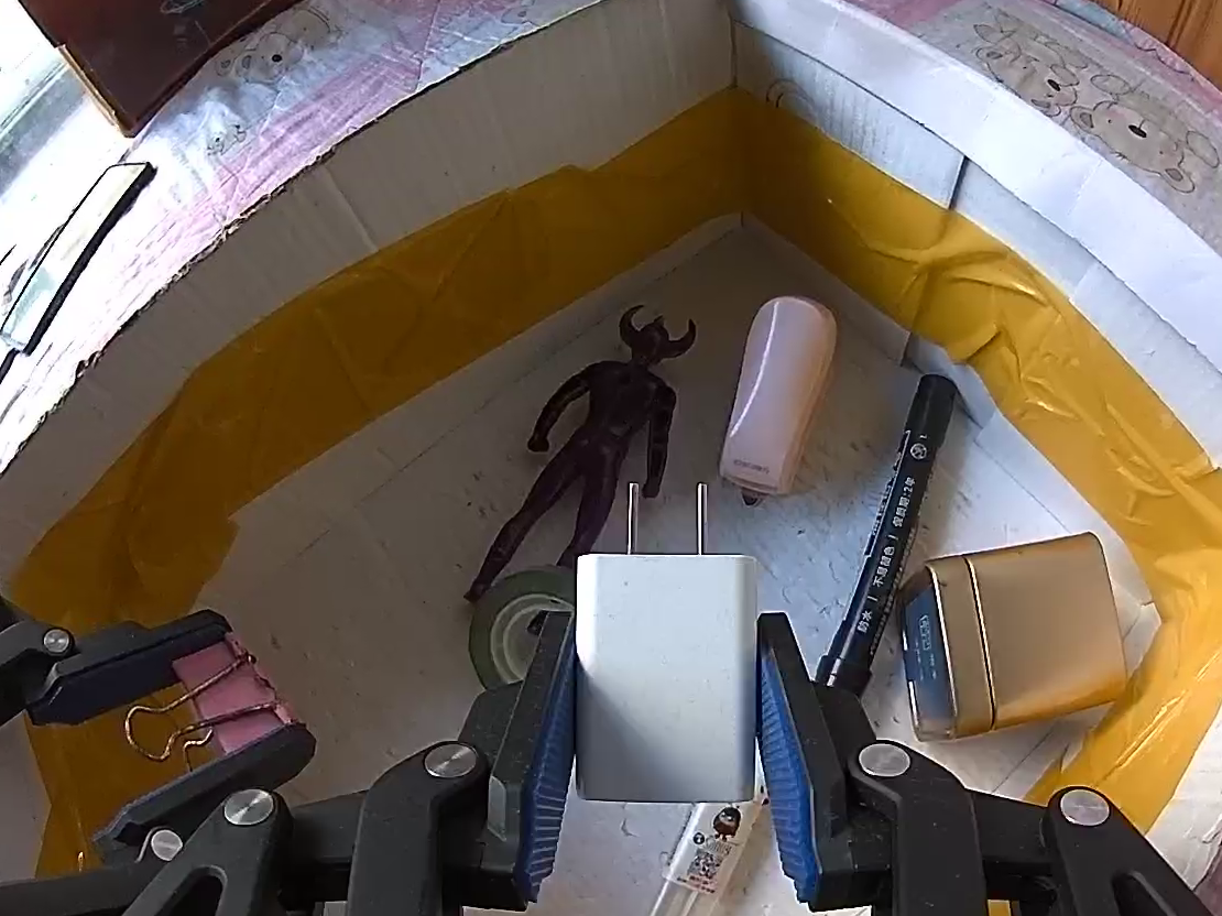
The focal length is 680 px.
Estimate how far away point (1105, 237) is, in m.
0.120
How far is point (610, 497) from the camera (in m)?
0.234
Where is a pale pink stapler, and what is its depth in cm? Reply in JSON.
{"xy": [776, 400], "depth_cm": 20.7}
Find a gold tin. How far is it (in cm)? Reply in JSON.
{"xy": [1018, 636], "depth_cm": 15.1}
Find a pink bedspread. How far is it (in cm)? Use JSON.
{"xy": [1084, 75], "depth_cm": 30.4}
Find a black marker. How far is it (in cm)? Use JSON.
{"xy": [892, 532], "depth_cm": 20.2}
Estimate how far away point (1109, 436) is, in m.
0.157
